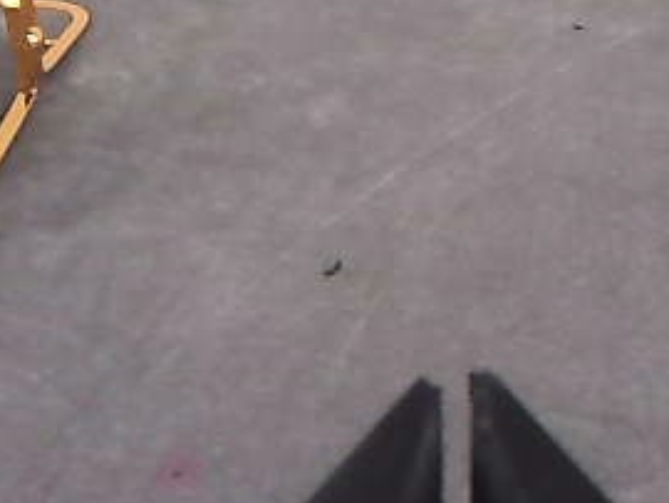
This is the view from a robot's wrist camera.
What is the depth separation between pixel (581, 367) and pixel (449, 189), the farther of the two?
Approximately 2.3 in
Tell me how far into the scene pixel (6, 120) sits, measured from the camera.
Approximately 14.4 in
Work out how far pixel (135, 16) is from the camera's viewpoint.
Approximately 16.9 in
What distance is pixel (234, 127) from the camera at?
Approximately 14.7 in
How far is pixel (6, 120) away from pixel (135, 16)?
Approximately 3.3 in
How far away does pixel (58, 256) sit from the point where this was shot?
Approximately 12.6 in
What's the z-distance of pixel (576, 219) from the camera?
Approximately 13.4 in
